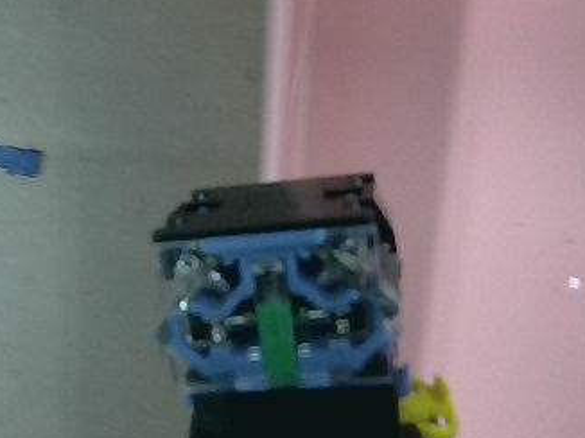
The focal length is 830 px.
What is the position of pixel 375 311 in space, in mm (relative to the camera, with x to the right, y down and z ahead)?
(11, 12, 113)

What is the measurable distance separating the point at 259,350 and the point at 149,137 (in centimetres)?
22.7

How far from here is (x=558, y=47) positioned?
0.311 m

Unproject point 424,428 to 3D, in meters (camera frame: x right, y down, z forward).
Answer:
(0.023, 0.036, 0.149)

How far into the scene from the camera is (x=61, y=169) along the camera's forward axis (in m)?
0.334

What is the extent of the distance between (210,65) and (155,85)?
24mm

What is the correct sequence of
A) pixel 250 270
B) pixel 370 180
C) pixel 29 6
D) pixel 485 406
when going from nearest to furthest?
1. pixel 250 270
2. pixel 370 180
3. pixel 29 6
4. pixel 485 406

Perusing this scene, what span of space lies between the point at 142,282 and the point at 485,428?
156 mm

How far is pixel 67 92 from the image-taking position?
0.324 m

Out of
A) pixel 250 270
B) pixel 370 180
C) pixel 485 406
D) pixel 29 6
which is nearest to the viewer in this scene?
pixel 250 270

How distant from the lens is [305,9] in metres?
0.308

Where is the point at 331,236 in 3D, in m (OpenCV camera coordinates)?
(0.005, 0.002, 0.114)

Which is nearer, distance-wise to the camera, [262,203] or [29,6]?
[262,203]

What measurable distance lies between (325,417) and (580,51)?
235 mm

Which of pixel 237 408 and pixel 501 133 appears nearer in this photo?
pixel 237 408

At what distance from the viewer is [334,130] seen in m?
0.322

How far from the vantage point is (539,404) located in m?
0.356

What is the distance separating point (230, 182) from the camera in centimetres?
33.4

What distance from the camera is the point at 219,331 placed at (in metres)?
0.113

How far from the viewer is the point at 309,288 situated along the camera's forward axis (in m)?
0.112

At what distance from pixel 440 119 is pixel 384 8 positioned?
0.156 feet

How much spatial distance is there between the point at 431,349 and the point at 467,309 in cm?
2.2

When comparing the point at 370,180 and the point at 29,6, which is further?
the point at 29,6
